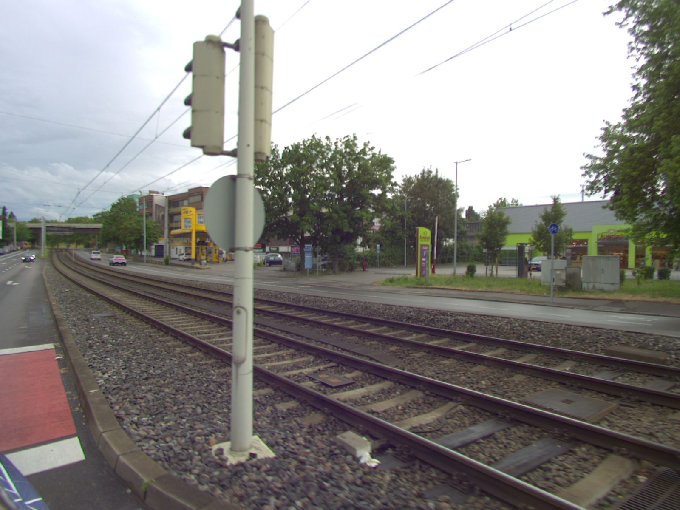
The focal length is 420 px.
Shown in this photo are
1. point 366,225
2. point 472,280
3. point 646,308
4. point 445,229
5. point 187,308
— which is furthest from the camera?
point 445,229

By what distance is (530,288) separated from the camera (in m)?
20.1

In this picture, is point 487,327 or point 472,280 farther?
point 472,280

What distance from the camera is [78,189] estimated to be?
35348 millimetres

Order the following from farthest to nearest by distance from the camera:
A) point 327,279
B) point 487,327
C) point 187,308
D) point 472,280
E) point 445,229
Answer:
point 445,229 → point 327,279 → point 472,280 → point 187,308 → point 487,327

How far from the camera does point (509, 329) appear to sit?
9061 millimetres

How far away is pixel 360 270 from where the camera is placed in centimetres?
4028

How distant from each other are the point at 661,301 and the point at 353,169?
24237mm

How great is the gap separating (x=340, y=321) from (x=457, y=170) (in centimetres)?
2254

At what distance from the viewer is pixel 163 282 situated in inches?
1091

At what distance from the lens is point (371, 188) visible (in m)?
35.5

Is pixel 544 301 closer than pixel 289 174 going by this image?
Yes

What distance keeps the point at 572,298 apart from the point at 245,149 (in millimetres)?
17642

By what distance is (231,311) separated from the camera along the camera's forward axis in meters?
13.0

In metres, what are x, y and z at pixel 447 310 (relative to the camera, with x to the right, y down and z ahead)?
(3.32, 1.65, 13.15)

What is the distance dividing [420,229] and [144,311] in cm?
1989

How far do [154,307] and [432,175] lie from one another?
50337 mm

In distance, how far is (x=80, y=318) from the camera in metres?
10.00

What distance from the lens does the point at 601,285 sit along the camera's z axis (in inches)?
745

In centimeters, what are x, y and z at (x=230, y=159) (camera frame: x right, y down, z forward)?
(-80, -68, 310)

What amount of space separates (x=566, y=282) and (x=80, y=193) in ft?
120

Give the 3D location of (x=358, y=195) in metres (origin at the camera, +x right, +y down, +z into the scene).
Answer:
(1.54, -4.87, 35.42)
